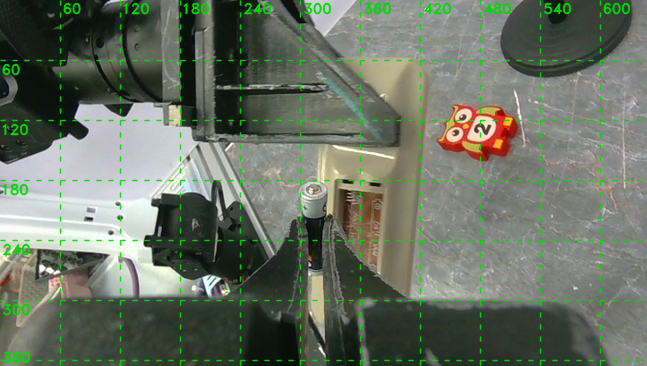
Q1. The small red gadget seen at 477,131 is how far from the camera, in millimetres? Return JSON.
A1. {"value_mm": 394}

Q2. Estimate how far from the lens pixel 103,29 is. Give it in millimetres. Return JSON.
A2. {"value_mm": 196}

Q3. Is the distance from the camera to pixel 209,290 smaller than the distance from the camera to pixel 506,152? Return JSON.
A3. {"value": false}

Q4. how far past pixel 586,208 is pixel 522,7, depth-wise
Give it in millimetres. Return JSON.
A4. {"value_mm": 99}

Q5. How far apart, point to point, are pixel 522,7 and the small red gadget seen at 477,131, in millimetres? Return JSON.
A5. {"value_mm": 158}

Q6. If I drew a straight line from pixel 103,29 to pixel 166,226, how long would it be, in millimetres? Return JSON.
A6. {"value_mm": 270}

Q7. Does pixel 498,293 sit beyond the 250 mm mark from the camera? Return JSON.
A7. {"value": true}

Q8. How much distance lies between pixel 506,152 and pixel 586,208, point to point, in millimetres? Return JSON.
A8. {"value_mm": 88}

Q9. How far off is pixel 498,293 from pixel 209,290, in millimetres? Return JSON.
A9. {"value_mm": 397}

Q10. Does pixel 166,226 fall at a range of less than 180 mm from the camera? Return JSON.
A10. {"value": false}

